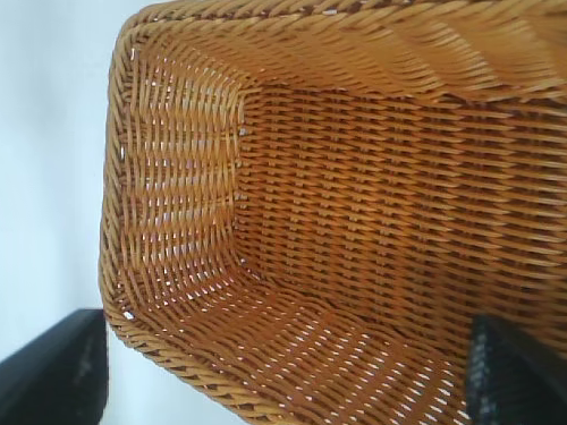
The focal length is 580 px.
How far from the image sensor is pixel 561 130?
0.797 feet

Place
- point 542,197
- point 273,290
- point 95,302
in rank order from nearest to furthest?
point 542,197 < point 273,290 < point 95,302

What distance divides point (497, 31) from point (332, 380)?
17.5 cm

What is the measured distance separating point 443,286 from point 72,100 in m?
0.385

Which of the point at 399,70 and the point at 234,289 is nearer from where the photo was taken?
the point at 399,70

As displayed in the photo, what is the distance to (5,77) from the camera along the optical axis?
2.021ft

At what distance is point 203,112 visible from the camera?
1.177 feet

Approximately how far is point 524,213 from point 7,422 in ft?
0.740

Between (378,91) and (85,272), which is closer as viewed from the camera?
(378,91)

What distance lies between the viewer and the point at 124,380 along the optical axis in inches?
19.23

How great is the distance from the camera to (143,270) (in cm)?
35.9

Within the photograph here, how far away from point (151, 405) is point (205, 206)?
18.8 cm

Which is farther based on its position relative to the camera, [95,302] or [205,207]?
[95,302]

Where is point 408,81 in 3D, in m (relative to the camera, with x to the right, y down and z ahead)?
(0.057, -0.060, 0.263)

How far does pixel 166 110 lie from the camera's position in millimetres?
346

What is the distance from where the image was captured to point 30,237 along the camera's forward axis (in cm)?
59.1

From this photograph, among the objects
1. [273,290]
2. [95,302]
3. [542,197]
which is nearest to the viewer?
[542,197]

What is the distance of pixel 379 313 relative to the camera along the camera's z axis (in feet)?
1.005

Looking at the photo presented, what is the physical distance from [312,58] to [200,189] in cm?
12.9

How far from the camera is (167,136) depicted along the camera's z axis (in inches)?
13.79

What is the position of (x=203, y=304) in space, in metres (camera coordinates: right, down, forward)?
(-0.048, 0.056, 0.354)

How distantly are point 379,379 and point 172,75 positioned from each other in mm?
203

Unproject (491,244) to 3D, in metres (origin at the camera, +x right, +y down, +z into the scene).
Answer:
(0.095, 0.014, 0.265)
